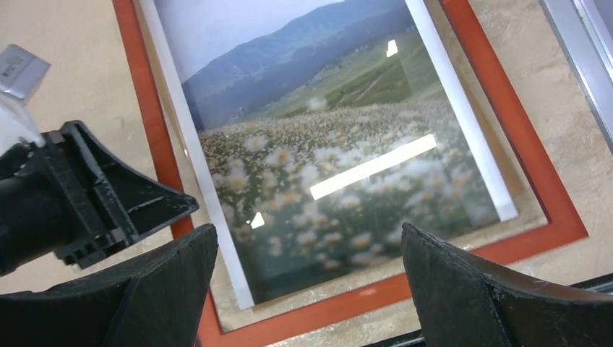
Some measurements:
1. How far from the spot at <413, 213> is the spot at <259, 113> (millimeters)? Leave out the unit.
197
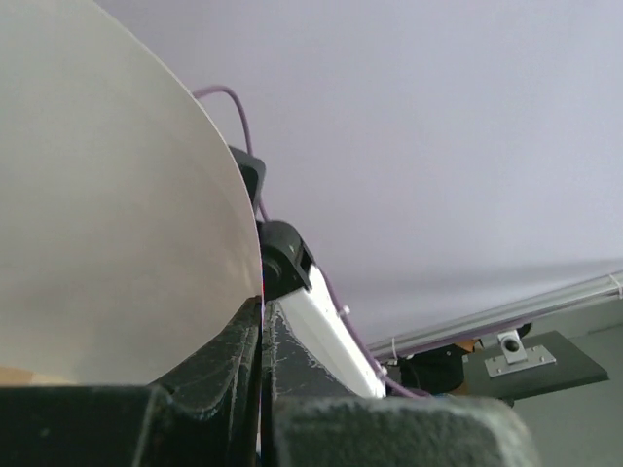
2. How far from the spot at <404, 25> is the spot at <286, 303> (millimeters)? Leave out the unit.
414
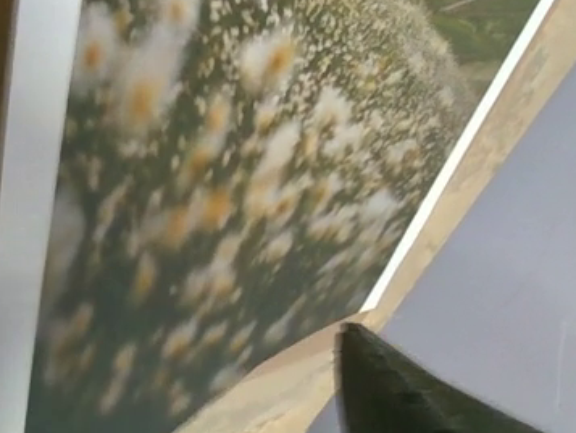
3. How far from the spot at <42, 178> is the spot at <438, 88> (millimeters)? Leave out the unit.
193
